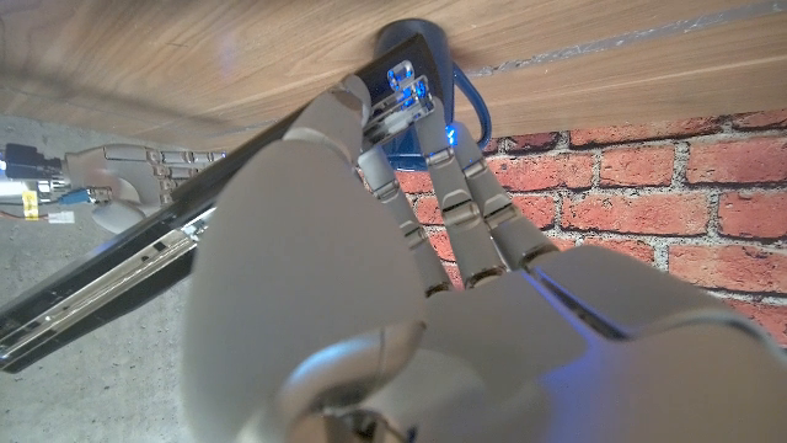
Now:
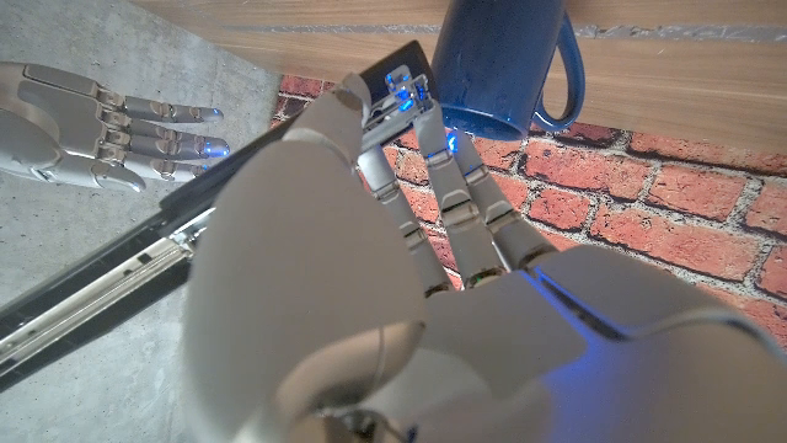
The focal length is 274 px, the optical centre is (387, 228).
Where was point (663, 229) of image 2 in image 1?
[623, 205]
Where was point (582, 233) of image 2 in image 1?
[555, 228]
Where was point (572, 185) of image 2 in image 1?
[533, 188]
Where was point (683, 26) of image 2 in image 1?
[549, 52]
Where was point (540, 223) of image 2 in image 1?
hidden
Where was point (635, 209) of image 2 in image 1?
[593, 195]
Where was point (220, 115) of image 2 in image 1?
hidden
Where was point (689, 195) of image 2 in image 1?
[633, 170]
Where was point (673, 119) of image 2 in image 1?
[592, 114]
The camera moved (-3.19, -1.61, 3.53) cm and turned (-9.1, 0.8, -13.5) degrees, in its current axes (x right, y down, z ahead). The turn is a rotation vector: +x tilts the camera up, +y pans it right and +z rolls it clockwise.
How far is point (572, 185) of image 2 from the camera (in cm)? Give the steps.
Same point in image 1: (533, 188)
Lens distortion: small
Corrected for the turn = (533, 188) rotated by (9.1, -0.8, 13.5) degrees = (542, 179)
Disparity in x = 542 − 572 = -30 px
Pixels from centre = 542 − 387 = 155 px
Depth = (focal length × move right − pixels from centre × move ahead) ÷ disparity = (274 × (-3.19) − 155 × 3.53) ÷ (-30) = (-874.06 − 547.15) ÷ (-30) = -1421.21 ÷ (-30) = 47.4 cm
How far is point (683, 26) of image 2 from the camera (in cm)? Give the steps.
Same point in image 1: (549, 52)
Lens distortion: small, but non-square pixels can throw off triangulation
Estimated depth ≈ 20.4 cm
